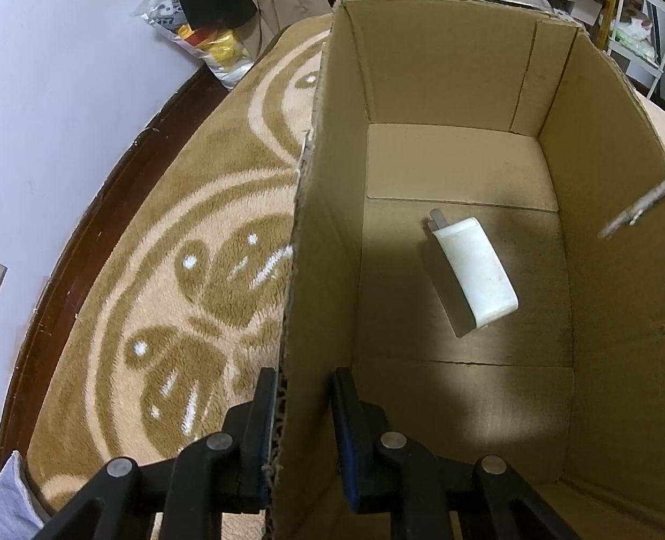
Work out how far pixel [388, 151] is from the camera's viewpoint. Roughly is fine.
21 cm
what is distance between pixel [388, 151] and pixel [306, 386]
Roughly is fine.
18 cm
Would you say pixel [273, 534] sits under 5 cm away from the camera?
No
